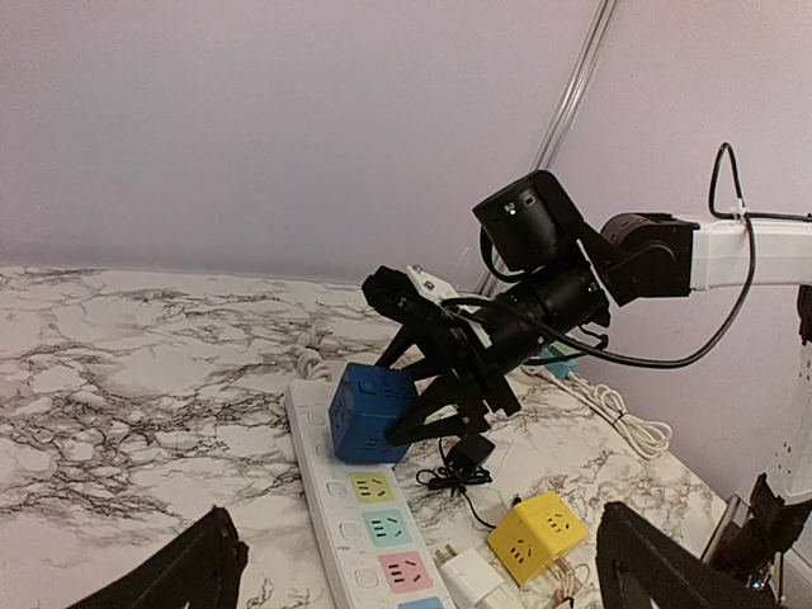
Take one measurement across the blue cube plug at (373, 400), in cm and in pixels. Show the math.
Physical span ≈ 8.1 cm
Opposite edges: (363, 462), (379, 367)
Apparent span = √((379 − 363)² + (462 − 367)²) = 96 px
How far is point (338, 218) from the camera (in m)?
0.731
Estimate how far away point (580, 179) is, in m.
0.861
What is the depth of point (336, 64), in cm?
57.7
